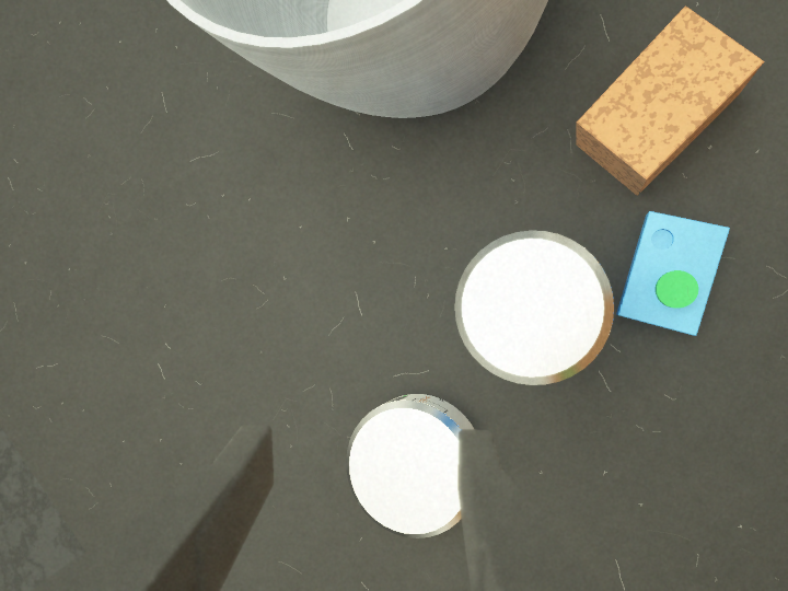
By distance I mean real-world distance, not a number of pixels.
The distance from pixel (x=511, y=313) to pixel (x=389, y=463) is 15 cm.
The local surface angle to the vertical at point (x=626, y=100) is 90°.
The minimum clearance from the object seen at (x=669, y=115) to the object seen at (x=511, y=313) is 5 cm.
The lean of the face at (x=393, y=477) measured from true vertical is 90°.
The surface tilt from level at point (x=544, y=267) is 0°.
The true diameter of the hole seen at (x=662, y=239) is 1 cm.
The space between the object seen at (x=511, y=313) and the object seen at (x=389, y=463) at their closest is 5 cm.
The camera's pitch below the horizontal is 71°.
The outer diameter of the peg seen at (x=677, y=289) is 2 cm.
